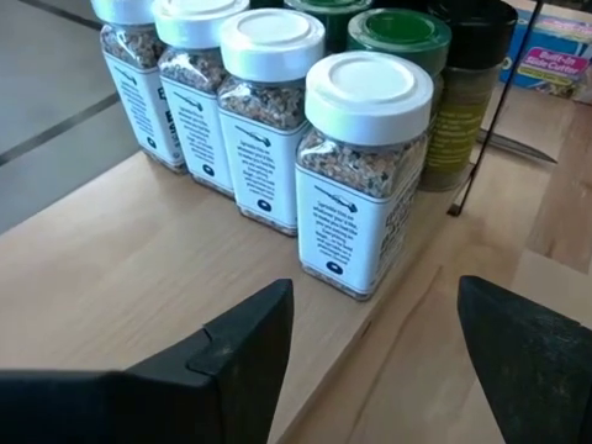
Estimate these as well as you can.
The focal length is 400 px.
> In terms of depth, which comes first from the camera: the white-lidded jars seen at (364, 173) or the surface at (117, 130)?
The white-lidded jars seen at (364, 173) is closest.
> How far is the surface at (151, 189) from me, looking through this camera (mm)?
Roughly 262 millimeters.
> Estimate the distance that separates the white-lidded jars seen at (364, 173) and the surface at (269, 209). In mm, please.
About 83 millimeters apart.
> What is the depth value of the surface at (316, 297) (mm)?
Its depth is about 203 millimeters.
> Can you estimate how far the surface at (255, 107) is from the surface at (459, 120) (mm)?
They're about 115 millimeters apart.
